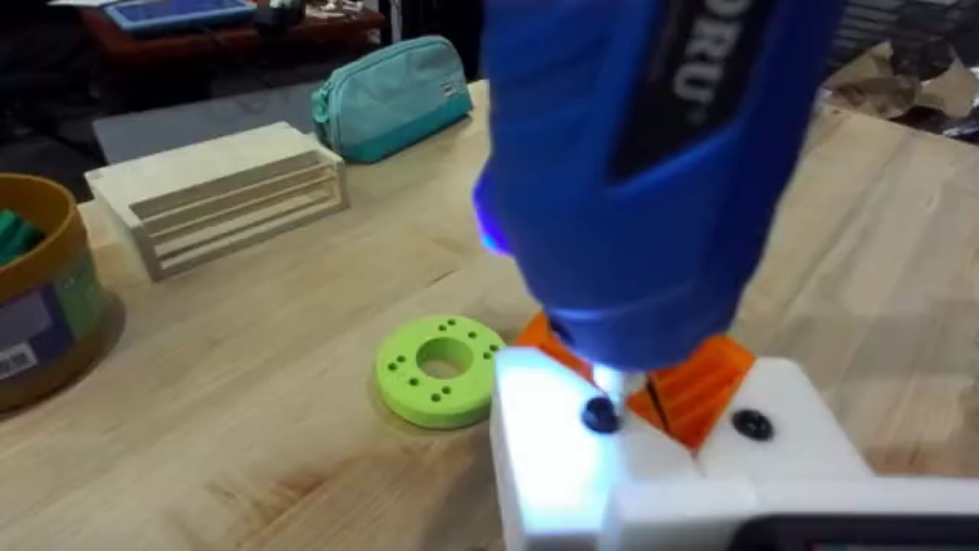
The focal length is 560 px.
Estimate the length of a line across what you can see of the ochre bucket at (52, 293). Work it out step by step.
Real span ≈ 13.5 cm
Edge pixels: (54, 182), (54, 391)
Apparent span = 391 - 182 = 209 px
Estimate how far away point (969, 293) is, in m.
0.491
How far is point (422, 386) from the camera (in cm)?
34.7
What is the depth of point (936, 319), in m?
0.460
